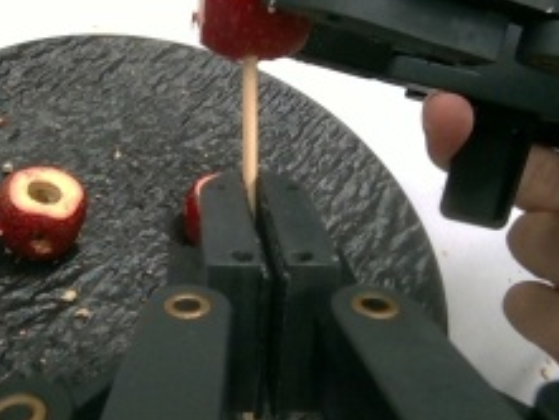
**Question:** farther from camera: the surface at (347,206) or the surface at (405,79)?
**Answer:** the surface at (347,206)

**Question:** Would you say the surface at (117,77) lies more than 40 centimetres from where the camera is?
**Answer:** no

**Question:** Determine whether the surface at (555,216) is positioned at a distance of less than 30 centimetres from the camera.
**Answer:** yes

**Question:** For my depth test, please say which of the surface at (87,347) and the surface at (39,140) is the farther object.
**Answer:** the surface at (39,140)

